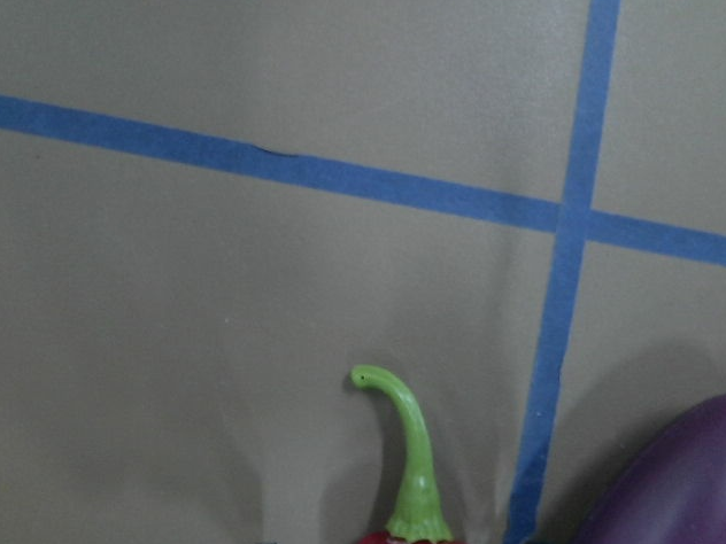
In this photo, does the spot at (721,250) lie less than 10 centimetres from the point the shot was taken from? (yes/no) no
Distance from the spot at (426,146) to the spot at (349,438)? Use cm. 9.4 centimetres
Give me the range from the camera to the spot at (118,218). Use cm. 15.9 centimetres
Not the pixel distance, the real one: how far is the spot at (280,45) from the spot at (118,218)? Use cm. 7.2 centimetres
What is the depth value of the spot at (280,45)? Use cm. 16.4 centimetres
